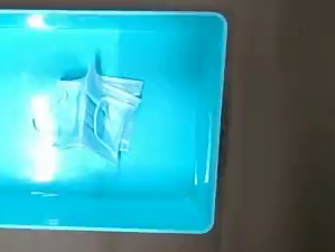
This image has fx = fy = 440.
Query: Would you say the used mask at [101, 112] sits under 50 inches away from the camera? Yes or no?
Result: Yes
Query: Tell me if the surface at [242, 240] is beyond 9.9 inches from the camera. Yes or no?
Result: Yes
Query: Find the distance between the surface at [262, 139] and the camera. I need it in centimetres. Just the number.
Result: 59.0
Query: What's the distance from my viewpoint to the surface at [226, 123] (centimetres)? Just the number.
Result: 58.2
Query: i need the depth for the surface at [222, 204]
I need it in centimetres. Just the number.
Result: 59.7
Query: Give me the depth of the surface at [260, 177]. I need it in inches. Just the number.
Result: 23.5
